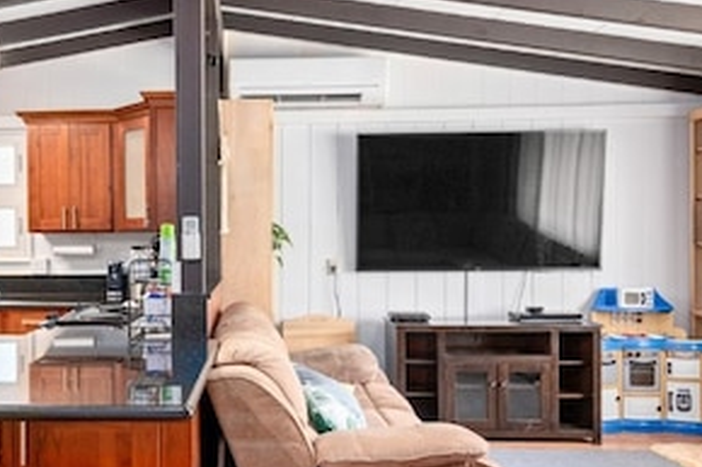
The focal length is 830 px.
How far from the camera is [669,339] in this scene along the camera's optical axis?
598 centimetres

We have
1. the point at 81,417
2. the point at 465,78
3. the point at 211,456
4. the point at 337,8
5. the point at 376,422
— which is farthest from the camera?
the point at 465,78

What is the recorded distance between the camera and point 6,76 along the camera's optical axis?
242 inches

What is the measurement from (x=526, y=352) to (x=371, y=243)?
1283 millimetres

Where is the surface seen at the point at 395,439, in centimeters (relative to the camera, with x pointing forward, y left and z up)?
(264, -13, -65)

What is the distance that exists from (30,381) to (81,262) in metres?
4.21

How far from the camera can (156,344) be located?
2.90m

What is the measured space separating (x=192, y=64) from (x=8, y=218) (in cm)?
344

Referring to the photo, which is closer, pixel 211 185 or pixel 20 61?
pixel 211 185

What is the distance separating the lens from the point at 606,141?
6.31m

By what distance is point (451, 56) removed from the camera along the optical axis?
6105mm

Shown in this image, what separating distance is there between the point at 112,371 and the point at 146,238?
12.8ft

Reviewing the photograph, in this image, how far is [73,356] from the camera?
2596mm

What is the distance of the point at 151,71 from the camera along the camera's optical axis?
6307mm

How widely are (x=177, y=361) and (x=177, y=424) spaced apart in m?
0.39

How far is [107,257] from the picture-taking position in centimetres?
618

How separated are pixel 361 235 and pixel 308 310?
0.69 m

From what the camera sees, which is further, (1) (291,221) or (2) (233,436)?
(1) (291,221)

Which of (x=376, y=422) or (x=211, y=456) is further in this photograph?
(x=376, y=422)

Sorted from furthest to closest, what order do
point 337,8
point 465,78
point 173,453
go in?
point 465,78 > point 337,8 > point 173,453

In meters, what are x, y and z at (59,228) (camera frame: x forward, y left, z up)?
(5.80, 2.13, 0.04)

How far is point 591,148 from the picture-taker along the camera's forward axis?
20.3 feet

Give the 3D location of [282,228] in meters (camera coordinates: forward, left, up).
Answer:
(6.14, 0.53, 0.03)
